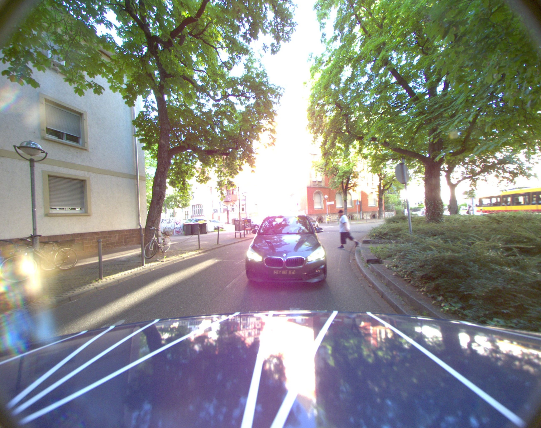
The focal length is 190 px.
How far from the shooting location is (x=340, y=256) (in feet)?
23.7

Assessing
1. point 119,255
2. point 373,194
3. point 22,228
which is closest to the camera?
point 22,228

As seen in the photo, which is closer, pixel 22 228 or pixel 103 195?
pixel 22 228

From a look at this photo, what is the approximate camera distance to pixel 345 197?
25.8 m

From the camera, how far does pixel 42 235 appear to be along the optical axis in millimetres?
7311

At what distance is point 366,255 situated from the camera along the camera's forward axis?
5958 mm

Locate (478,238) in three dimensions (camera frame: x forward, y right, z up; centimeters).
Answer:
(375, 408, -45)

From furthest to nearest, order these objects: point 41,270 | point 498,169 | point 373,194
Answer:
point 373,194 > point 498,169 > point 41,270

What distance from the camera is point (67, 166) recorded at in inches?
319

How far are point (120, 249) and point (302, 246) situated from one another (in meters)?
10.3

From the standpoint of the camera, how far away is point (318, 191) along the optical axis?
90.7 ft

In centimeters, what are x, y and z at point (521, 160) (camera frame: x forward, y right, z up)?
(1303, 1714, 381)

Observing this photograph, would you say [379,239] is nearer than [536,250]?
No

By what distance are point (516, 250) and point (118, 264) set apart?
10481 millimetres

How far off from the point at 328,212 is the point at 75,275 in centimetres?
2708

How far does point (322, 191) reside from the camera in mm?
27981

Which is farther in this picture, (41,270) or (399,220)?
(399,220)

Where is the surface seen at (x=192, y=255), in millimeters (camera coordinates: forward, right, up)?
(8373, -3467, -1720)

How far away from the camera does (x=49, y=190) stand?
302 inches

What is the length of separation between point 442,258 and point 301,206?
80.2ft

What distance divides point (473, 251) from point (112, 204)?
13172mm

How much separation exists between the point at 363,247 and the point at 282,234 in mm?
4455

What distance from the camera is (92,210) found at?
29.2ft
